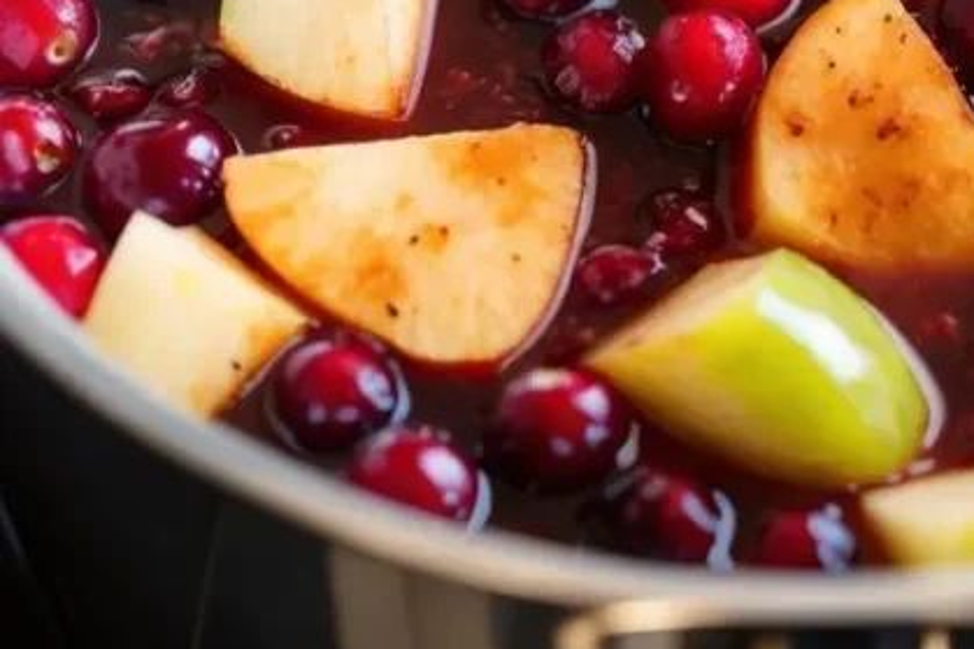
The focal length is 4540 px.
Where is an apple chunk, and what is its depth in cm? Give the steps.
Position in the image: (421, 236)
Endpoints: (231, 219), (575, 240)
Size in pixels = √((575 − 231)² + (240 − 219)²) = 345 px
Actual size ≈ 3.6 cm
Depth = focal length × actual size ÷ size in pixels = 4540 × 3.6 ÷ 345 = 47.4 cm
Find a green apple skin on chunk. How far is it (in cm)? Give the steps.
Position in the image: (777, 373)
Endpoints: (614, 333), (933, 417)
Size in pixels = √((933 − 614)² + (417 − 333)²) = 330 px
Actual size ≈ 3.2 cm
Depth = focal length × actual size ÷ size in pixels = 4540 × 3.2 ÷ 330 = 44.0 cm
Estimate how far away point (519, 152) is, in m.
0.481
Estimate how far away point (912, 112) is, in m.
0.480
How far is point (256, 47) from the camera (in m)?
0.497
